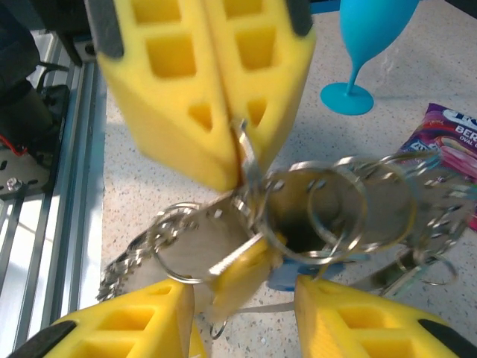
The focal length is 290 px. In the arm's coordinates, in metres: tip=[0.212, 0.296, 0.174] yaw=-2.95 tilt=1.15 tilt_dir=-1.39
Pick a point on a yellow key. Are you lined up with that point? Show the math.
Yellow key: at (242, 272)
Spot straight below the gripper: (243, 290)
Error right in the picture: about 0.000 m
Error up in the picture: about -0.002 m
Picture right, in the arm's axes = (cos(yaw), sin(yaw)) = (cos(-2.95), sin(-2.95)) = (-0.982, -0.190)
Picture up, in the arm's axes = (-sin(yaw), cos(yaw)) = (0.190, -0.982)
Move = error right * picture right + error up * picture up = 0.000 * (-0.982, -0.190) + (-0.002) * (0.190, -0.982) = (0.000, 0.002) m
Goal = tip + move = (0.212, 0.296) + (0.000, 0.002) = (0.212, 0.298) m
Distance to move = sqrt(0.000^2 + 0.002^2) = 0.002 m
Lined up (within 0.02 m)? 0.002 < 0.02, so yes
